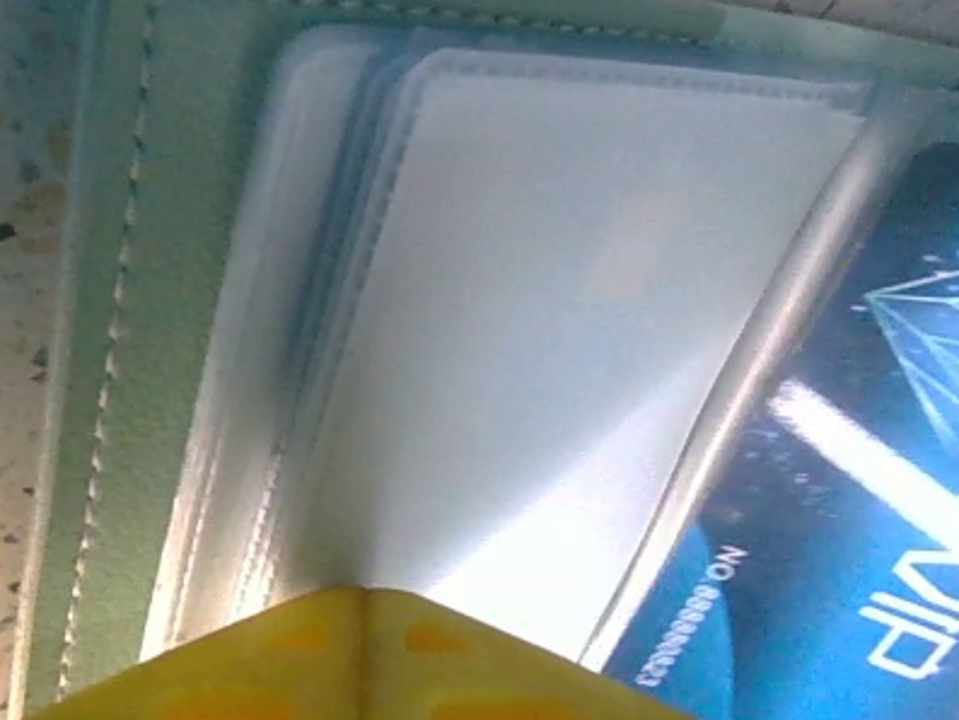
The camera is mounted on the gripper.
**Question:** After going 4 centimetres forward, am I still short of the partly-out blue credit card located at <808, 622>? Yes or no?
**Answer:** no

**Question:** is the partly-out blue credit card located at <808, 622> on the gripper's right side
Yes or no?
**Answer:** yes

